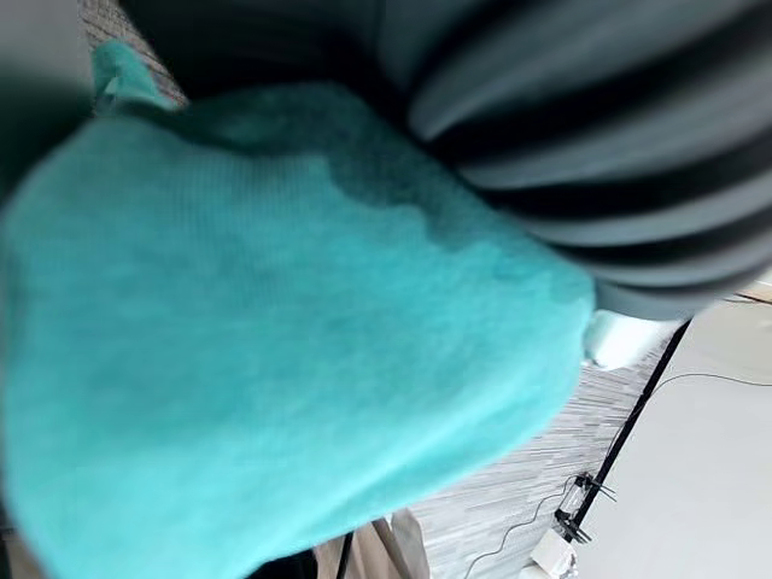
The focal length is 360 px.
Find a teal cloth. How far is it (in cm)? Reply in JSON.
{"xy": [274, 331], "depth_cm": 6.6}
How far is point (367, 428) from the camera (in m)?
0.075
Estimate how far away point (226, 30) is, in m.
0.063
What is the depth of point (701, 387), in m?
1.795
